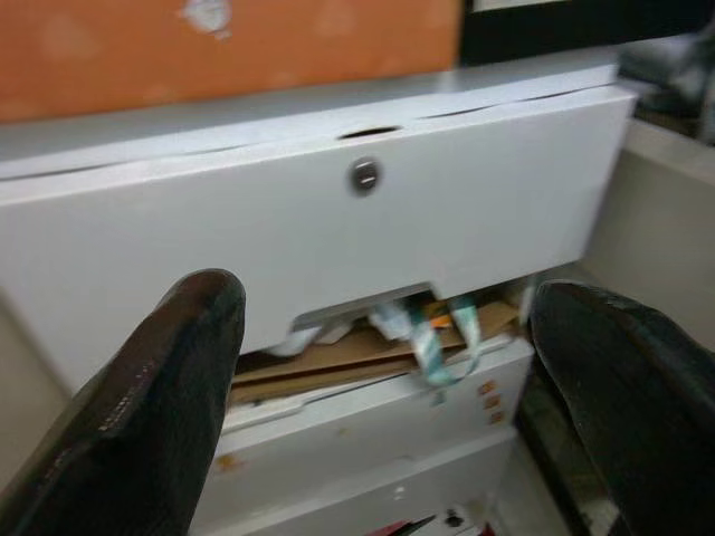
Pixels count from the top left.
For the spot at (244,302) and the spot at (276,377), whose distance to the camera is larger? Use a full sentence.
When the spot at (244,302) and the spot at (276,377) are compared by camera distance, the farther is the spot at (276,377).
What's the depth of the spot at (312,84) in this frame? Use a full sentence.
The spot at (312,84) has a depth from the camera of 25.1cm.
At what distance from the camera does the spot at (215,408) appear? Tell me briefly.
Measured from the camera, the spot at (215,408) is 8.2cm away.
For the spot at (125,240) and the spot at (85,29), how much farther from the camera is the first? Use a full sentence.
The spot at (125,240) is farther from the camera than the spot at (85,29) by 5.0cm.
What distance is the spot at (487,60) from the camera at? Tell me briefly.
The spot at (487,60) appears at a camera distance of 27.9cm.
